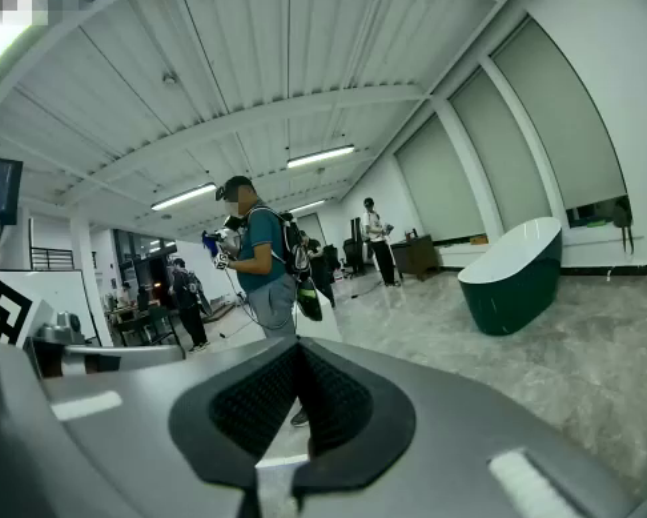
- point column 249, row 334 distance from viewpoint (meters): 3.4
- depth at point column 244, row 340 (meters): 3.2
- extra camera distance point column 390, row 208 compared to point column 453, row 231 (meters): 1.4
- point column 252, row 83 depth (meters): 1.5
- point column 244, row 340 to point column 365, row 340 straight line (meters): 2.1
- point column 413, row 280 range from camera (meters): 3.8
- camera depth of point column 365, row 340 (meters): 2.2
